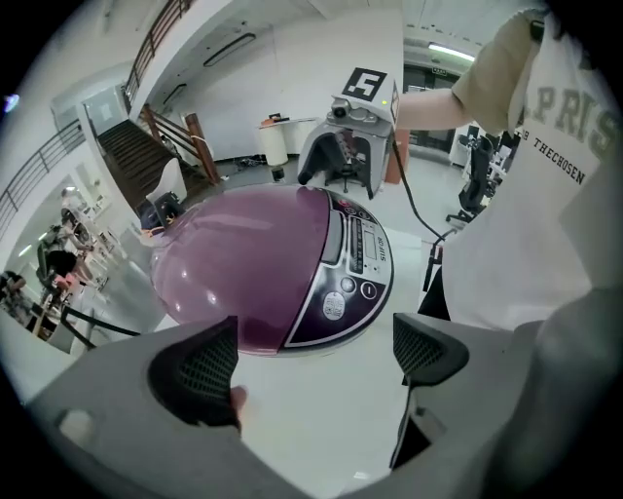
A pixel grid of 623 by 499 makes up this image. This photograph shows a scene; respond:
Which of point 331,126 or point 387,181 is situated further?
point 387,181

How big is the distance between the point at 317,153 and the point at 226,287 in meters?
0.234

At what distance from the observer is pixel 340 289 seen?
0.116m

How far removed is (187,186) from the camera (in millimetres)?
2154

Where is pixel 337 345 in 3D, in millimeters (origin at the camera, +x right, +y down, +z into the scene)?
(18, 79, 100)

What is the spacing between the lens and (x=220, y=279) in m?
0.110

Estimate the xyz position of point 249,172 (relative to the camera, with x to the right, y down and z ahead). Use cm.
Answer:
(-118.8, -133.6, 242.6)

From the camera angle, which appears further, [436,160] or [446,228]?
[436,160]

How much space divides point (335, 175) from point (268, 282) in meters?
2.543

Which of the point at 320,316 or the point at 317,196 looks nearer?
the point at 320,316

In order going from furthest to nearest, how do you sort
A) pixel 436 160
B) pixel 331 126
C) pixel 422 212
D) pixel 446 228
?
1. pixel 436 160
2. pixel 422 212
3. pixel 446 228
4. pixel 331 126

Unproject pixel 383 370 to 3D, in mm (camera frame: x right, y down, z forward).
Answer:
(134, 244, 215)

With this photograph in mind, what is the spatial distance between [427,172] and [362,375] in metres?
3.500

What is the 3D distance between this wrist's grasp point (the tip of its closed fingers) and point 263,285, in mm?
53

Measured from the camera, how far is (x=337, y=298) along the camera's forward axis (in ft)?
0.367

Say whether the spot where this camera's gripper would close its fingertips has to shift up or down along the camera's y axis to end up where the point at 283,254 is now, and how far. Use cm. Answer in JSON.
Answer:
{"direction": "up", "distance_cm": 4.5}

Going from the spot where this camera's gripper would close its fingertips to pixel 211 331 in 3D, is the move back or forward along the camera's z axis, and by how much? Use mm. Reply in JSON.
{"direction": "back", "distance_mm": 57}

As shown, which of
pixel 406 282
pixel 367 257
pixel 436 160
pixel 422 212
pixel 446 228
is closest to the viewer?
pixel 367 257

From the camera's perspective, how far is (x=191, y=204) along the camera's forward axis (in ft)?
6.412

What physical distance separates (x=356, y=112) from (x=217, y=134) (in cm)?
455.9

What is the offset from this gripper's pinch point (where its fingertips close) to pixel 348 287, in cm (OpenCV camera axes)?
(2.1, -1.8, 0.9)

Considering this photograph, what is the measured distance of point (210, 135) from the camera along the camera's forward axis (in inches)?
115.04

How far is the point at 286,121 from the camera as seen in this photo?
1.939 meters

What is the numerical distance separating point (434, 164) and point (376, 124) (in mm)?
4163

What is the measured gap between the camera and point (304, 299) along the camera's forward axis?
108mm

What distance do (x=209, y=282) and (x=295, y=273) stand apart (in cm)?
7.6

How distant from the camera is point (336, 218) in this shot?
170 millimetres
